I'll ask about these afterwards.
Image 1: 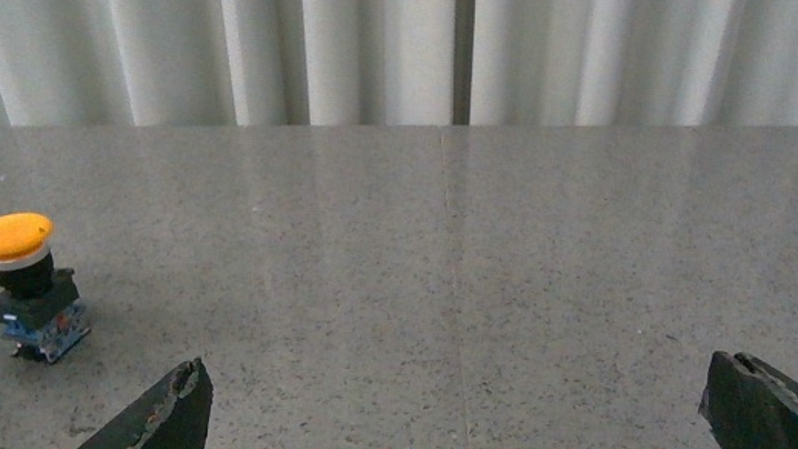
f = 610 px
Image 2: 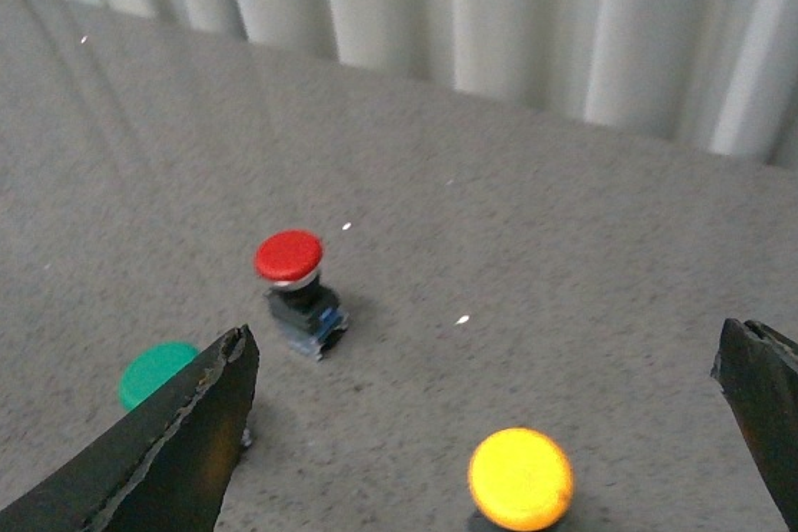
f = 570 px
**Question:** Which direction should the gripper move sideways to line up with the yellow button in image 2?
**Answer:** right

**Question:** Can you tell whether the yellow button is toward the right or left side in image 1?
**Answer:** left

